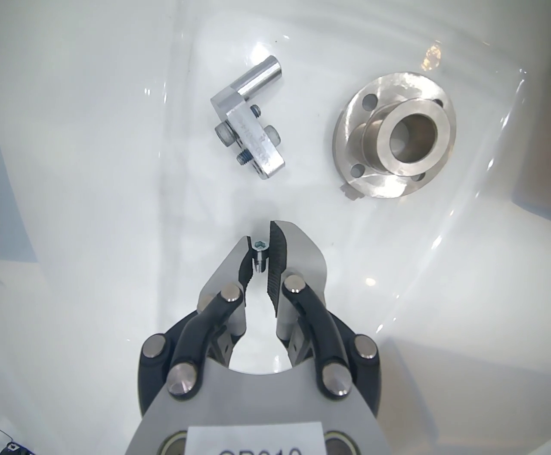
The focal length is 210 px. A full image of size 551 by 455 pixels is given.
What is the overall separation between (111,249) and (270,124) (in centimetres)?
15.0

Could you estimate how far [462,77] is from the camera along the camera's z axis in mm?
118

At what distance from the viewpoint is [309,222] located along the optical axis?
6.05 inches

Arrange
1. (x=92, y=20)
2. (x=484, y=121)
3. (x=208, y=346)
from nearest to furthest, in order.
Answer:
1. (x=208, y=346)
2. (x=92, y=20)
3. (x=484, y=121)

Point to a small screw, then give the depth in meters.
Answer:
(261, 256), 0.116 meters

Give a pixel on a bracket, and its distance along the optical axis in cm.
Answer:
(247, 129), 11.0 cm

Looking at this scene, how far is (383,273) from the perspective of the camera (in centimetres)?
17.1

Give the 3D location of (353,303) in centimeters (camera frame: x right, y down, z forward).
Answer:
(7.3, 6.9, 17.8)

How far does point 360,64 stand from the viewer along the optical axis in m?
0.117

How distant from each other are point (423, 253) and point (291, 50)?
0.177m

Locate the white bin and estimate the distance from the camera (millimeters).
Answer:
(107, 107), 123 millimeters

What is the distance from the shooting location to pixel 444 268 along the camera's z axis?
0.162 meters

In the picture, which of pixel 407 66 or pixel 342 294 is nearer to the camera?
pixel 407 66

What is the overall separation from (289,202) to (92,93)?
14.2cm

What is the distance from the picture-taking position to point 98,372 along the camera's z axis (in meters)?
0.218

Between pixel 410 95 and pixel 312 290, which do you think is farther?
pixel 410 95

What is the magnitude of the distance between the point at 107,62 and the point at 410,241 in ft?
0.792

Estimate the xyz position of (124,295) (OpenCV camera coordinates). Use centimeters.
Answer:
(-12.2, 5.9, 17.3)

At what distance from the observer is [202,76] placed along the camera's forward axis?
0.392ft

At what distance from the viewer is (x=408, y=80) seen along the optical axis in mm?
114
